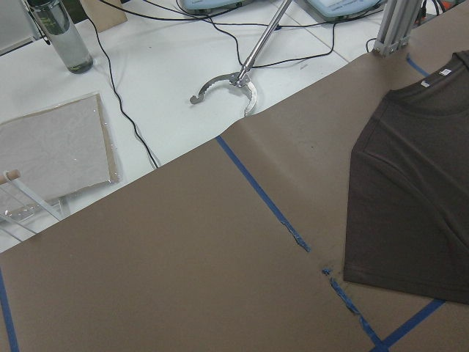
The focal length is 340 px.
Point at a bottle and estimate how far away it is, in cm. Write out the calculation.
Pixel: (63, 37)
Opposite edges: (49, 40), (74, 26)
Apparent span = √((74 − 49)² + (40 − 26)²) = 29 px
Physical span ≈ 6.8 cm
Depth = focal length × physical span / apparent span = 340 × 6.8 / 29 = 79.7 cm
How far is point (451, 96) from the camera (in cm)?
60.8
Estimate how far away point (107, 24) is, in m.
0.963
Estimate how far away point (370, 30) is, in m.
0.878
